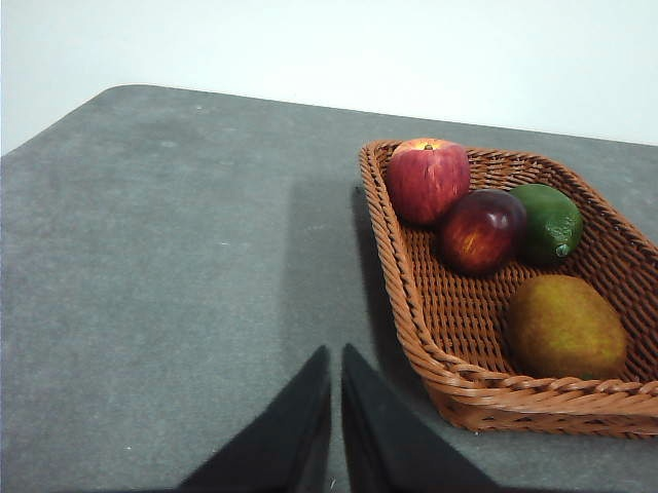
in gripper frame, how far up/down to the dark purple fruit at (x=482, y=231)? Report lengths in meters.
down by 0.033

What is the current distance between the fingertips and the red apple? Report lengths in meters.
0.269

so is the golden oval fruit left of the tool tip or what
No

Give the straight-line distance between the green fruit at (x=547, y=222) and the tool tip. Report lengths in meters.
0.281

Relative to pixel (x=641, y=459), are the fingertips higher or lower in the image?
Higher

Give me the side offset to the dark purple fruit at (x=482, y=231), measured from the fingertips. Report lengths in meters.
right by 0.100

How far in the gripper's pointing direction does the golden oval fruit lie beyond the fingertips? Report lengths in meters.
0.123

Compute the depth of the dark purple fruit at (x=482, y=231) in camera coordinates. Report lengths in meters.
0.325

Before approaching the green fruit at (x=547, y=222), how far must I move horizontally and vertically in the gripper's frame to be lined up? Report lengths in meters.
right by 0.157 / down by 0.035

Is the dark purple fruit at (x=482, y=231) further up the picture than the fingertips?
Yes

